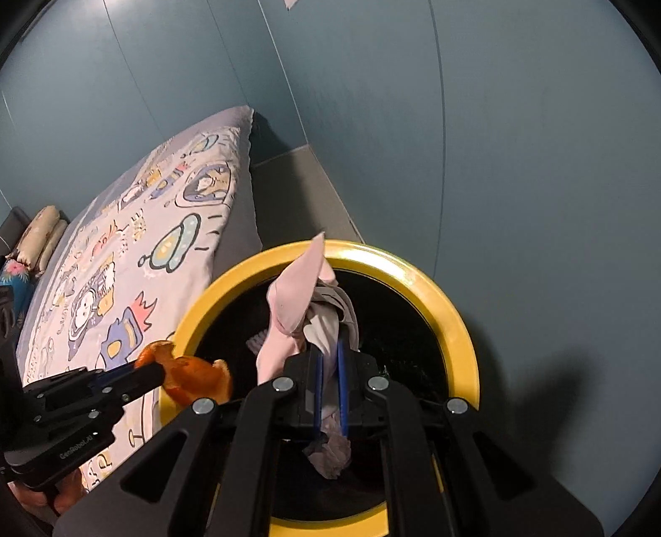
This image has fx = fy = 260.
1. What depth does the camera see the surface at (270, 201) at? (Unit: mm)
1317
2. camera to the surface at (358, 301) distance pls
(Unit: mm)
263
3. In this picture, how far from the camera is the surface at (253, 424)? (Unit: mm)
61
